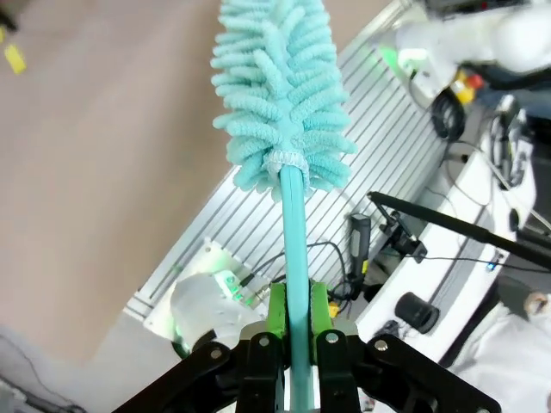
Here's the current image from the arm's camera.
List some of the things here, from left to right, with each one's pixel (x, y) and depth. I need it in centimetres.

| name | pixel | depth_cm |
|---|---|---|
| black metal pole | [471, 231] | 41.7 |
| red emergency stop button | [475, 82] | 72.8 |

